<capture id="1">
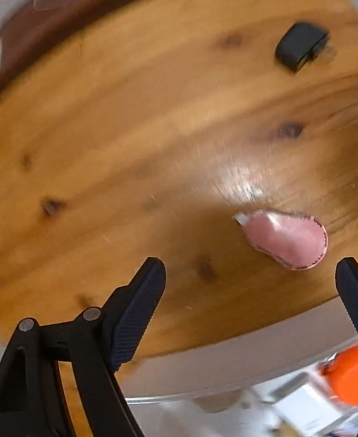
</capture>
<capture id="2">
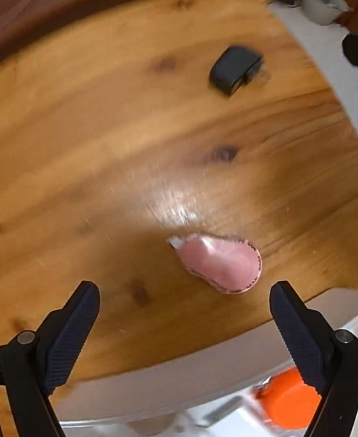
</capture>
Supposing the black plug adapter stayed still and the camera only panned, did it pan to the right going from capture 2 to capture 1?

no

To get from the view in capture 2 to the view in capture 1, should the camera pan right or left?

left

